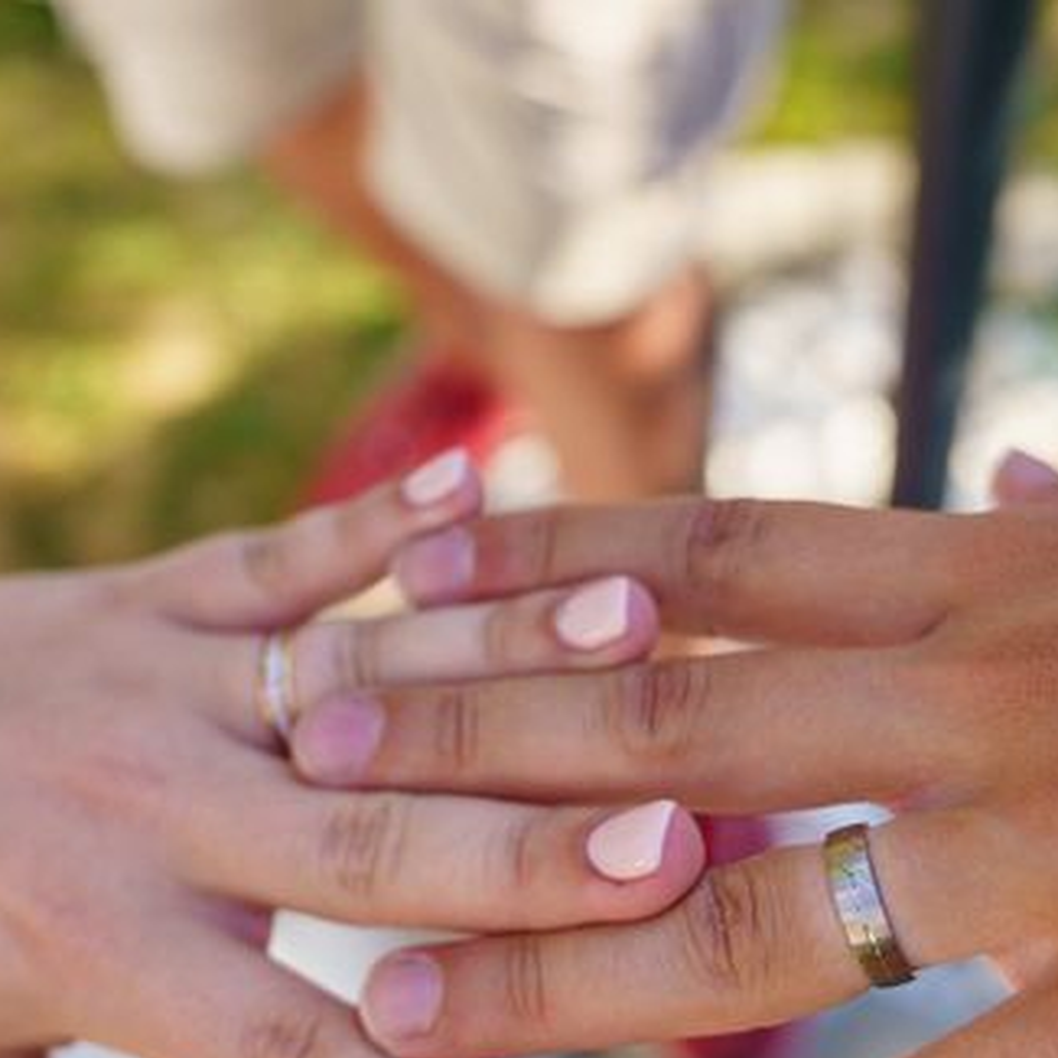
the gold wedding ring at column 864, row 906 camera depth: 440 millimetres
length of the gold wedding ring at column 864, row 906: 22 millimetres
